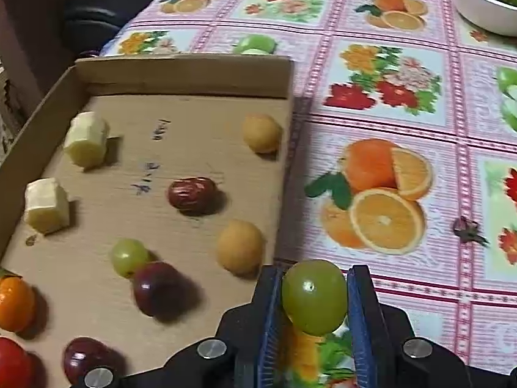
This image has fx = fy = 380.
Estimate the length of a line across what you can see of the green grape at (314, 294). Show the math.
Actual span ~ 2.6 cm
Edges: (314, 259), (314, 335)
Span in pixels = 335 - 259 = 76 px
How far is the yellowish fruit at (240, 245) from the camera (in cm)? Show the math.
Actual span ~ 2.9 cm
Edges: (240, 220), (240, 275)
Span in pixels = 275 - 220 = 55 px
Depth = focal length * actual span / span in pixels = 380 * 2.9 / 55 = 20.0 cm
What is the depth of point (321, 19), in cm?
37.0
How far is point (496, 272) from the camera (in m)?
0.199
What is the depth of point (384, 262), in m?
0.208
